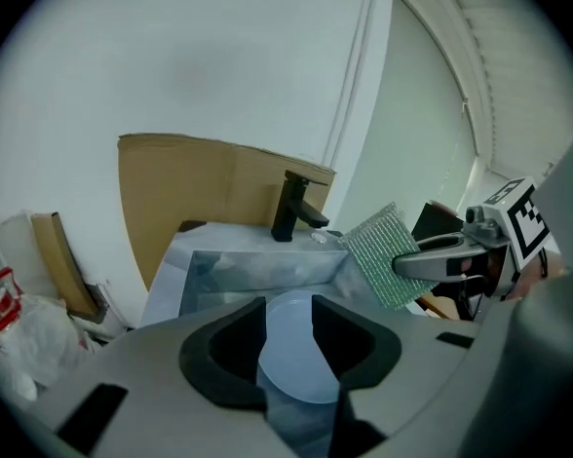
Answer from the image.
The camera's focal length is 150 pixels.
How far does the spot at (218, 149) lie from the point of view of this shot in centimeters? 30.0
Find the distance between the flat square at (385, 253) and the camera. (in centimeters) 15.9
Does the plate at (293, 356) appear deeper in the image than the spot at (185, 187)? no
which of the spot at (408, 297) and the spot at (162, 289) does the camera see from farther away spot at (162, 289)
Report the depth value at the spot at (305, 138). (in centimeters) 38.2
